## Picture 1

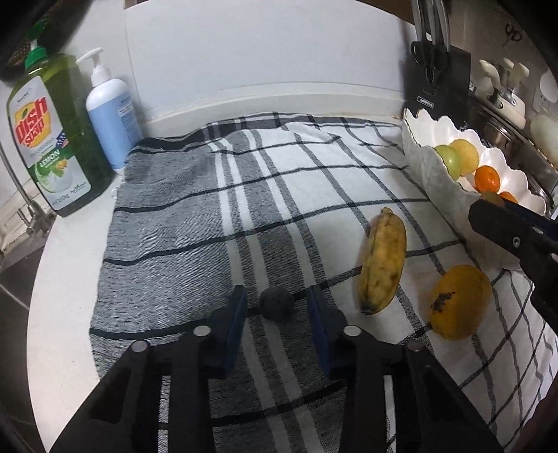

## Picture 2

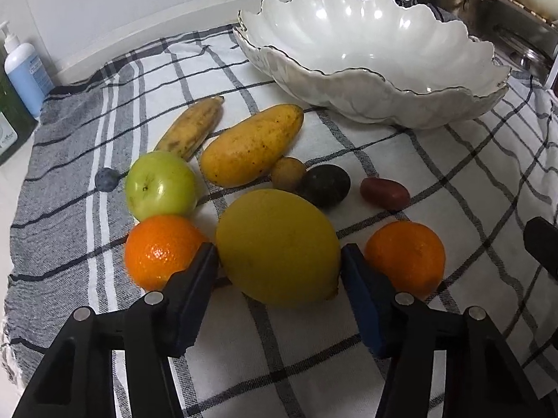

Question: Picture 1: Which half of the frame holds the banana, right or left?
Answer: right

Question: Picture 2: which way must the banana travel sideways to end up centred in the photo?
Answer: right

